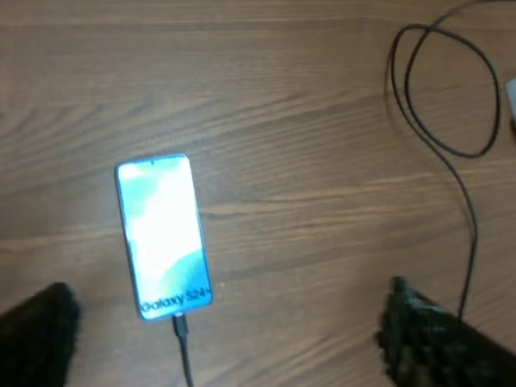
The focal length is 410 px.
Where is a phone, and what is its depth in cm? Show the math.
Location: (154, 178)
Edges: (150, 158), (177, 313)
Size in the image = sqrt((177 - 150)**2 + (313 - 158)**2) = 157 px
Real size ~ 15.8 cm
Depth = focal length * real size / size in the image = 410 * 15.8 / 157 = 41.3 cm
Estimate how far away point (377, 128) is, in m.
0.537
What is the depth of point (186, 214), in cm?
42.9
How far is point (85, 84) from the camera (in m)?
0.426
